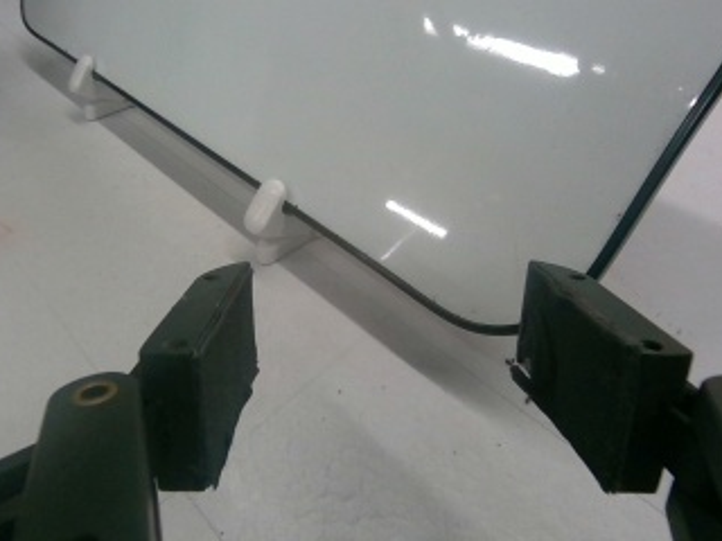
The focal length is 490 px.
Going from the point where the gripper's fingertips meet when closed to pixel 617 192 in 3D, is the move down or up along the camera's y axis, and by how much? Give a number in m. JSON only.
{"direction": "up", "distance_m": 0.027}

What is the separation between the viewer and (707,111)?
4.95 inches

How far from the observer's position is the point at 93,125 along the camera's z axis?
0.924 feet

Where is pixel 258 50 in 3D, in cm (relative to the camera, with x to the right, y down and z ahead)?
(-4.3, -9.2, 20.3)

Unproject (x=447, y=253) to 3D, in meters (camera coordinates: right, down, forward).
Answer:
(0.027, -0.005, 0.157)

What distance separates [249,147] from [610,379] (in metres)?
0.17

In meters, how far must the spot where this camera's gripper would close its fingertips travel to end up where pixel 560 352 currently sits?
0.04

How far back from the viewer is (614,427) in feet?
0.24

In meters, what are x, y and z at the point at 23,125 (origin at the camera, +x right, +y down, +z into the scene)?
(-0.199, -0.086, 0.281)

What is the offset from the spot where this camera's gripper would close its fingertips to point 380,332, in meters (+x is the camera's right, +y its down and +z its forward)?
(0.002, 0.017, 0.071)

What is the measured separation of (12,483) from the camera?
0.06m

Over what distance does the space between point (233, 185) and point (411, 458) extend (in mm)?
158

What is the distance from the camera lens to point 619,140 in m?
0.13

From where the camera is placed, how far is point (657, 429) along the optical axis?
72 millimetres

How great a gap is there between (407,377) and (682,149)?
10.5 centimetres

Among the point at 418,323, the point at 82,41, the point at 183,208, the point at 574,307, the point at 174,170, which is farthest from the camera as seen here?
the point at 82,41

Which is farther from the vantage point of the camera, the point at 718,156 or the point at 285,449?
the point at 718,156

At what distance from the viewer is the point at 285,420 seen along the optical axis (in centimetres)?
15.9

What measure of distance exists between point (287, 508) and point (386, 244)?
87mm

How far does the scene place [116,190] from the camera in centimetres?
24.0

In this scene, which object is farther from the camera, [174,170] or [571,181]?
[174,170]

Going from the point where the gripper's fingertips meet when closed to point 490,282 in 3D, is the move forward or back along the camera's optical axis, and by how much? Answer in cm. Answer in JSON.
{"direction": "forward", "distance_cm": 3.8}

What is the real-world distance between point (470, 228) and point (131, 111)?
0.24 m

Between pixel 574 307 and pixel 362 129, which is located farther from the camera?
pixel 362 129

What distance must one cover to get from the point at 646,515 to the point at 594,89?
4.78 inches

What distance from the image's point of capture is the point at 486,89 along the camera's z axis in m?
0.15

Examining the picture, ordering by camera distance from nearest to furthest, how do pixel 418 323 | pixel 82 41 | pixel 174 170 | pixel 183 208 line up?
pixel 418 323 < pixel 183 208 < pixel 174 170 < pixel 82 41
